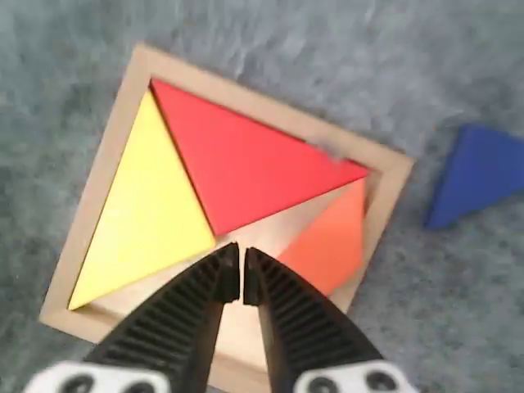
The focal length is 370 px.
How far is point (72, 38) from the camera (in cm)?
15.8
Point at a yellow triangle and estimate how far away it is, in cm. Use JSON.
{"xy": [144, 215], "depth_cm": 15.8}
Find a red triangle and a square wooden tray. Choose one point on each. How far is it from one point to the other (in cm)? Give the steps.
Red triangle: at (238, 158), depth ~ 15.4 cm
Square wooden tray: at (391, 175), depth ~ 15.2 cm
Offset across the image ~ 6.3 cm
Depth offset = 15.4 - 15.2 = 0.2 cm
Total distance = sqrt(offset across the image**2 + depth offset**2) = sqrt(6.3**2 + 0.2**2) = 6.3 cm
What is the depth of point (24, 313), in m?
0.172
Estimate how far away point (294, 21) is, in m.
0.153
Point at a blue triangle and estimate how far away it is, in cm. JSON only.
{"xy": [479, 170], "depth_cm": 15.1}
